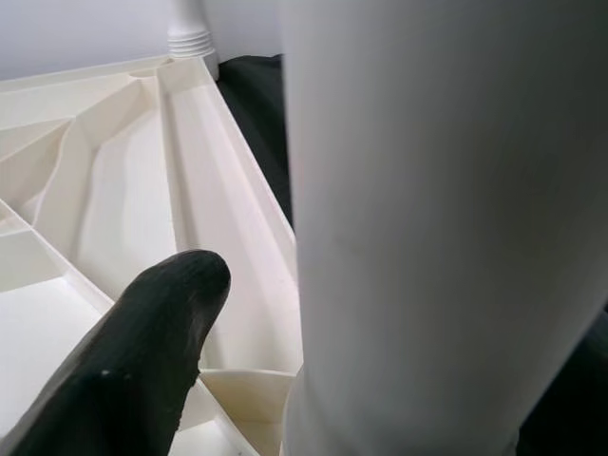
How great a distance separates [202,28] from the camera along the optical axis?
485mm

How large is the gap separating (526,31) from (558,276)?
0.127ft

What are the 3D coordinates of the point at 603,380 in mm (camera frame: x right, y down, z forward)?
(48, 25, 60)

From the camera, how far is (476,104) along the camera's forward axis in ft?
0.202

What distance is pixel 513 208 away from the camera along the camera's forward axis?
0.060 m

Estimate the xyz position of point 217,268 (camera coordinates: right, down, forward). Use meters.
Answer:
(-0.019, 0.010, 0.084)

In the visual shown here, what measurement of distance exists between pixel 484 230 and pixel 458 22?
4.7cm

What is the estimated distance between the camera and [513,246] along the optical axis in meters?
0.061

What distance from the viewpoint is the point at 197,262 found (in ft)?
0.269

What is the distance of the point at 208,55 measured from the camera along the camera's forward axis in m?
0.500

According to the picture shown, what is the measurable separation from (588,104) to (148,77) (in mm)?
515

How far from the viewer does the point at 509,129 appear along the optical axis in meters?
0.058

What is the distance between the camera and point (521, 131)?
57 mm

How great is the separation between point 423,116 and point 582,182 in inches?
1.05

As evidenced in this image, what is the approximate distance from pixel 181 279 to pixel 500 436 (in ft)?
0.209

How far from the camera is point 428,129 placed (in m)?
0.068

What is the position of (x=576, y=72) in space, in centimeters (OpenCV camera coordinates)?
(3.8, -2.1, 5.3)
